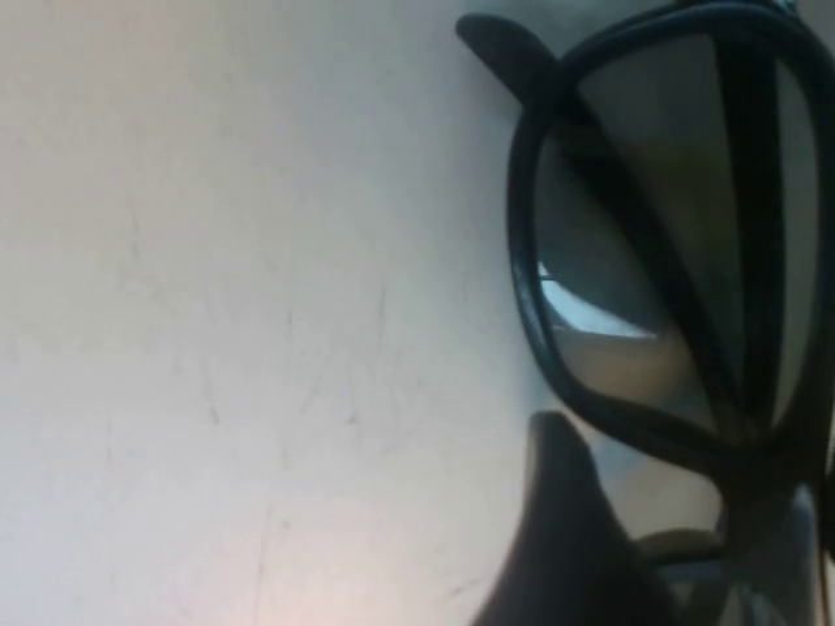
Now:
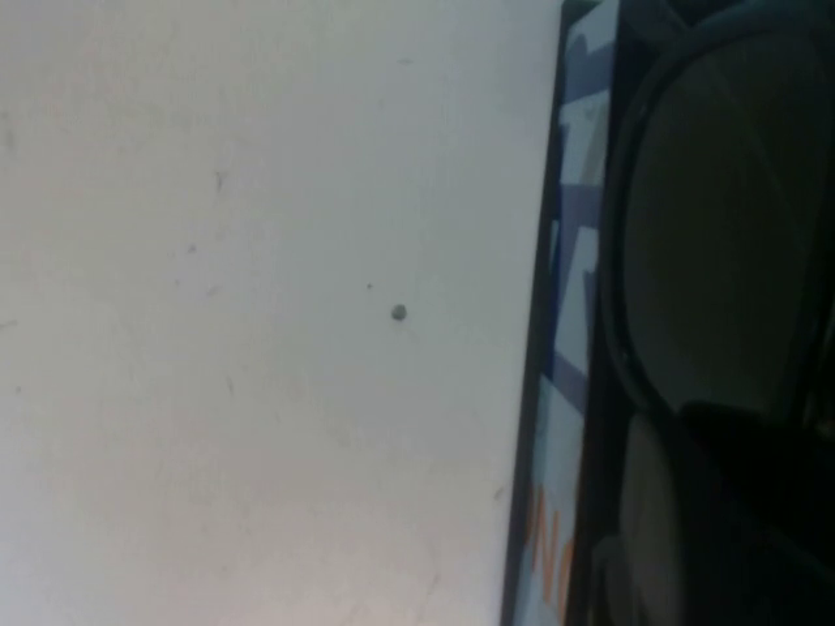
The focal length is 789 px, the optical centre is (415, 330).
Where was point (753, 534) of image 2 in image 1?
on the gripper
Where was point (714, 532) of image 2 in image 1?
on the gripper
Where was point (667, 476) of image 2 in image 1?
on the gripper
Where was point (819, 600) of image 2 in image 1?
on the gripper
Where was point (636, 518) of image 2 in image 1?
on the gripper
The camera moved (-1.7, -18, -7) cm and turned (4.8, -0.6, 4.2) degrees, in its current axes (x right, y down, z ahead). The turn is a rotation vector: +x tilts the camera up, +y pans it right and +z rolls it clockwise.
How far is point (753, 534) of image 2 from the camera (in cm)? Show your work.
Same point in image 1: it moves with the camera, so can't triangulate
Depth ≈ 7.7 cm
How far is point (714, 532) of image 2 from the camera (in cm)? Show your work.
Same point in image 1: it moves with the camera, so can't triangulate
Depth ≈ 7.7 cm
